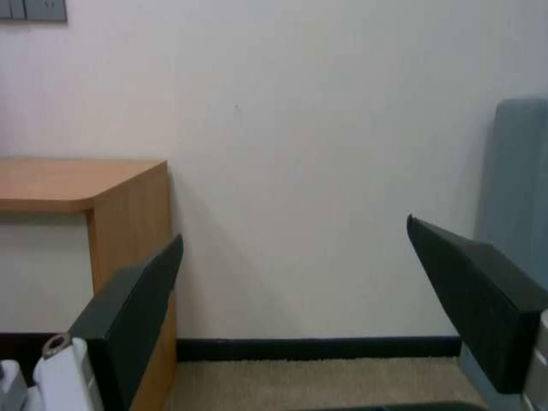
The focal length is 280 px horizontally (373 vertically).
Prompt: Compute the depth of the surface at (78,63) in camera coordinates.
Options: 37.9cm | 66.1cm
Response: 66.1cm

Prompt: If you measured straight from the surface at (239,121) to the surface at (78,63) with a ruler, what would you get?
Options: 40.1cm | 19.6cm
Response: 40.1cm

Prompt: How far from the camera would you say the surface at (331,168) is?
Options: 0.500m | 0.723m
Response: 0.723m

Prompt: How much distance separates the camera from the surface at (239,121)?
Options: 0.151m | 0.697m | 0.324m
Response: 0.697m

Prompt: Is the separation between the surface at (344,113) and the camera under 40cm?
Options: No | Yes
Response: No

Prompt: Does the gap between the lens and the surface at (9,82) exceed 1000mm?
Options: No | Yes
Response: No

